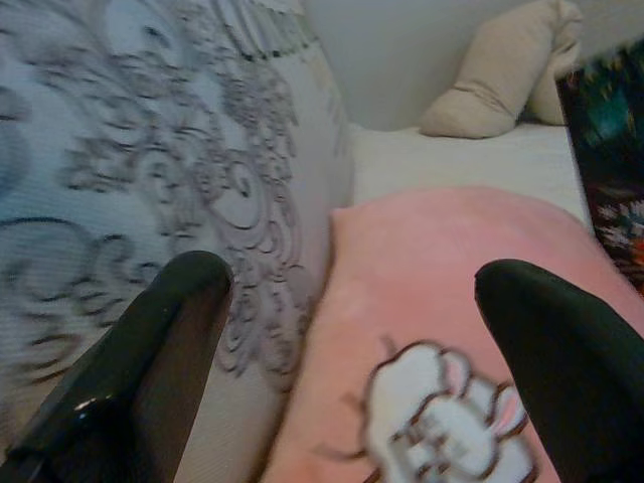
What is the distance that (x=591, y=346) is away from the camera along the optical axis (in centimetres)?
6.6

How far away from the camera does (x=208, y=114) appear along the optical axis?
220 millimetres

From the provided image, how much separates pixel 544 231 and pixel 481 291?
0.746 feet

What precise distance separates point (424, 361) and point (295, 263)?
0.356 feet

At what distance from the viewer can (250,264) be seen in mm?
215

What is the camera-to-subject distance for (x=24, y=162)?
0.12 metres

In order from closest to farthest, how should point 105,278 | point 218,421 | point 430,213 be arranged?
point 105,278, point 218,421, point 430,213

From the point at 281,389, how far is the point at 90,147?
14.0 cm

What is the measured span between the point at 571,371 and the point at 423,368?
4.99 inches

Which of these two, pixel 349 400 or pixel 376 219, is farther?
pixel 376 219

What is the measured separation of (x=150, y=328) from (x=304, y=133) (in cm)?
34.8

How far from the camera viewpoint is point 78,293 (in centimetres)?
12.3

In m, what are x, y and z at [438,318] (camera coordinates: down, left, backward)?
(0.039, -0.059, -0.215)

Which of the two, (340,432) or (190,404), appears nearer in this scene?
(190,404)

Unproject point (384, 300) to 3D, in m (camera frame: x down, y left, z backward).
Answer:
(0.033, -0.034, -0.240)

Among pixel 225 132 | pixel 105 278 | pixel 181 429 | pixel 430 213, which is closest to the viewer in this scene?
pixel 181 429

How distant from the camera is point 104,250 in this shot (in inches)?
5.25

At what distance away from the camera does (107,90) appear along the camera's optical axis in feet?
0.50

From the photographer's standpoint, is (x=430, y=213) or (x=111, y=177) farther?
(x=430, y=213)

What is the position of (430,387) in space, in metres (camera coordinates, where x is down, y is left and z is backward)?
(0.064, -0.047, -0.184)

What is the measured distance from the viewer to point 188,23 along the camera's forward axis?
0.744 ft

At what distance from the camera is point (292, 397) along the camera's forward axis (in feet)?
0.70

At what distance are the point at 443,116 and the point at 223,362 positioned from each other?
0.99 m
